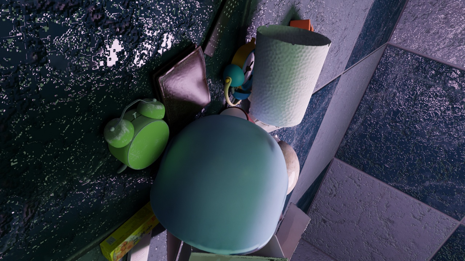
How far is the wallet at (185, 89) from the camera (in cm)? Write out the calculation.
Endpoints: (195, 44), (171, 134)
Real size ≈ 14.5 cm
Size in the image = √((195 - 171)² + (134 - 44)²) = 93 px
Focal length ≈ 330 px
Depth = focal length · real size / size in the image = 330 · 14.5 / 93 = 51.5 cm
